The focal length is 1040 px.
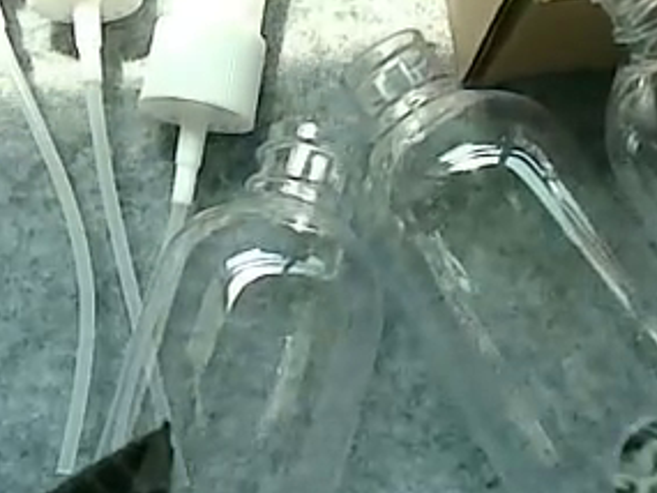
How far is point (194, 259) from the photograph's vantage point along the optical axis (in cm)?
20.7

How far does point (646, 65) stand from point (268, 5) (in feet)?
0.265

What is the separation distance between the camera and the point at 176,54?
0.197 metres

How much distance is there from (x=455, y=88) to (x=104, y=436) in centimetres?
9.6

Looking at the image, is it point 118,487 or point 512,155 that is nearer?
point 118,487

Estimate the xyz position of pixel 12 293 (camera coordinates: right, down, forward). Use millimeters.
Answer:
(-63, 9, 203)

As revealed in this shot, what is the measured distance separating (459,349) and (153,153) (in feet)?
0.238

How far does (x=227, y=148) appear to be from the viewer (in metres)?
0.212

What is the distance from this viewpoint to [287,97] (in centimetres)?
21.6

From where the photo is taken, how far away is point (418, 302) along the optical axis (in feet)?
0.673

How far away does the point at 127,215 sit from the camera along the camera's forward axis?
20.8 centimetres

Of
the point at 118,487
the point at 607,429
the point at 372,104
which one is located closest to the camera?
the point at 118,487

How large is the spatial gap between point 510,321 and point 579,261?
0.016 metres

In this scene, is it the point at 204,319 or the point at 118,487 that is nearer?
the point at 118,487

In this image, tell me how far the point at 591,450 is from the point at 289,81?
0.304 ft

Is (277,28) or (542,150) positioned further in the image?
(277,28)

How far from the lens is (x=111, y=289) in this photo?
0.205 meters

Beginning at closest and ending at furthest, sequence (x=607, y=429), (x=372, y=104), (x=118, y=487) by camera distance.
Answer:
1. (x=118, y=487)
2. (x=607, y=429)
3. (x=372, y=104)

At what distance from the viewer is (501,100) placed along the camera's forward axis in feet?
0.662

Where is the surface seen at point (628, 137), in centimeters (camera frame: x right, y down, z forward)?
(4.8, -1.7, 17.8)

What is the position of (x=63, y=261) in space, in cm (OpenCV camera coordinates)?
(-5.3, 0.3, 20.5)

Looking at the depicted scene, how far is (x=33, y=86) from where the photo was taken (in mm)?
213
